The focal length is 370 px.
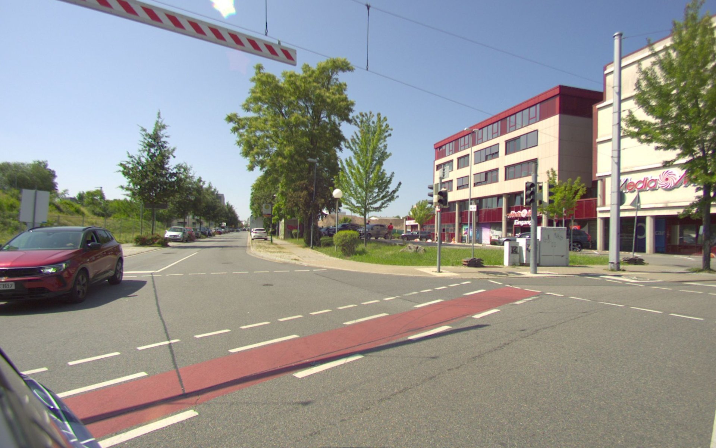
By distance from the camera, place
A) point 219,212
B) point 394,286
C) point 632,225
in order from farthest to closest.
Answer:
point 219,212 → point 632,225 → point 394,286

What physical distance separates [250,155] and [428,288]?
2423cm

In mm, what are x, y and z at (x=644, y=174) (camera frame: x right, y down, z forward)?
(26706, -4306, 33984)

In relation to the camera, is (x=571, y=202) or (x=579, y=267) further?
(x=571, y=202)

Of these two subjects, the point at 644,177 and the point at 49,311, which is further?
the point at 644,177

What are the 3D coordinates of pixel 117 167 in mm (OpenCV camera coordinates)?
(-18528, -4196, 29355)

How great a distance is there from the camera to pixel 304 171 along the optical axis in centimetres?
2878

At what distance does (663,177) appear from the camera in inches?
1275

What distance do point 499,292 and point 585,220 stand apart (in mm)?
41160

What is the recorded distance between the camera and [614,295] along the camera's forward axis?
8.95 meters

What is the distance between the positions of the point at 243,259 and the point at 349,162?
845 centimetres

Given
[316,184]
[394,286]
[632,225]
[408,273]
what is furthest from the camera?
[632,225]

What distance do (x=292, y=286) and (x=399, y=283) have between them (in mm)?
3126

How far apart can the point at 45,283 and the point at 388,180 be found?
57.3ft

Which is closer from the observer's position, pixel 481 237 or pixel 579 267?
pixel 579 267

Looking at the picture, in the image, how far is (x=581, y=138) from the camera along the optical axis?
4427 centimetres

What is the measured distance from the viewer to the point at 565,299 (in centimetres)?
843

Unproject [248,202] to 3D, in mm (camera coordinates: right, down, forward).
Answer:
(-20518, -3816, 73565)

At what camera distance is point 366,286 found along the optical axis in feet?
33.6

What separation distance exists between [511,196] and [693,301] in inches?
1871

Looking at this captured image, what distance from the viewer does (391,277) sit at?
12.2 m

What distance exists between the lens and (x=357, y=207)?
23.7 metres

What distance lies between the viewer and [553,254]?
1566 centimetres
